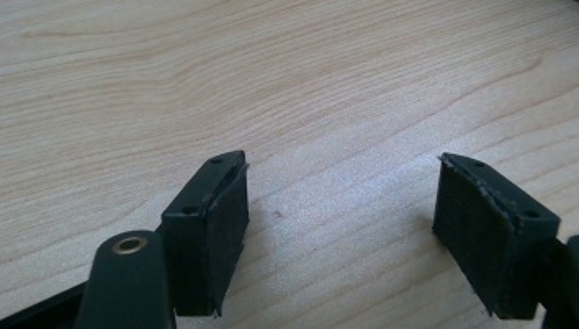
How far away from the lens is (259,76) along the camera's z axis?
13.7 centimetres

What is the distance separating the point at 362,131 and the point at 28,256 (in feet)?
0.357

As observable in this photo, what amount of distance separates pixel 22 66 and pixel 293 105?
0.359 ft

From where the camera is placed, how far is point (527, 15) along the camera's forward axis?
150 millimetres

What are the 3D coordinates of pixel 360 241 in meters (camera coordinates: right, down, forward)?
(0.021, 0.023, 0.104)

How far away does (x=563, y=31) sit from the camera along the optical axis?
144 millimetres

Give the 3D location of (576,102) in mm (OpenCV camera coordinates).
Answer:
(107, -23, 125)

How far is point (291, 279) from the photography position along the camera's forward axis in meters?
0.100

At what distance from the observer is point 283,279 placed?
0.328ft

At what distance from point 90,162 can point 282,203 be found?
0.216ft

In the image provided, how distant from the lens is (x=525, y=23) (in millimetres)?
147

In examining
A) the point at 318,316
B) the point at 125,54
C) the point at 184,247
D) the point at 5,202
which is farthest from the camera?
the point at 125,54

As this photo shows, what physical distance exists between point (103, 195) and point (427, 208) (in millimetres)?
102

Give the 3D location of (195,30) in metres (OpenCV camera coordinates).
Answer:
(-0.040, -0.057, 0.151)

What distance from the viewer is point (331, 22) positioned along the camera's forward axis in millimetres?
151

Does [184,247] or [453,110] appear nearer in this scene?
[184,247]

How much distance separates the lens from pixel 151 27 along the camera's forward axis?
15.3cm

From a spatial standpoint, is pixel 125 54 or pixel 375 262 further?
pixel 125 54

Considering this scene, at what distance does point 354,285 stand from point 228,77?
8.8cm

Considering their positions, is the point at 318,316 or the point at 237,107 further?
the point at 237,107

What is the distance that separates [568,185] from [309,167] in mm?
84

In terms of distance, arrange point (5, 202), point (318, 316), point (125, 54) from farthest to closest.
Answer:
point (125, 54)
point (5, 202)
point (318, 316)

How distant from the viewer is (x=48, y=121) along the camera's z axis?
0.428 ft
